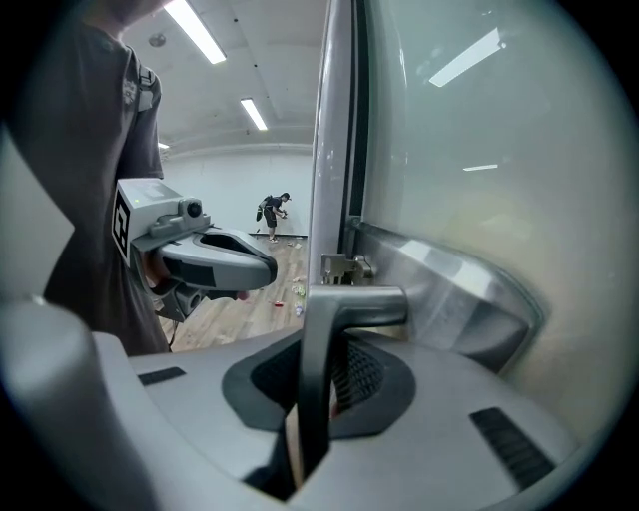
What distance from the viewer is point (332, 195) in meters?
0.18

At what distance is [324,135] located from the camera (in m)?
0.16

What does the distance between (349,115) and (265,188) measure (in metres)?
4.85

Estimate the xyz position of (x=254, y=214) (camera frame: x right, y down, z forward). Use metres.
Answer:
(-2.029, -1.175, 4.410)

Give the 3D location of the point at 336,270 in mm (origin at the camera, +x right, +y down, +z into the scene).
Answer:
(20, 21, 165)

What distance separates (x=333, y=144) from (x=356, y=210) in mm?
89

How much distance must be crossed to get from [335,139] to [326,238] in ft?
0.42

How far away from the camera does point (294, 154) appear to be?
4206 millimetres

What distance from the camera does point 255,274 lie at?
0.14m

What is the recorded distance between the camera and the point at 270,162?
13.703 ft

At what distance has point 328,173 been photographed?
0.17 meters

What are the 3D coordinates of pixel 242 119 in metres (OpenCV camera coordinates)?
(-2.283, -3.933, 3.304)

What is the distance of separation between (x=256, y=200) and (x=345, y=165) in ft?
15.96

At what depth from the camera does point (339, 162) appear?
0.560 feet

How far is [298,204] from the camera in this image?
451.8 cm

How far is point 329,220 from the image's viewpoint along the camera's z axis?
0.19m

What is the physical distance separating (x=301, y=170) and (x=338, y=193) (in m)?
4.87
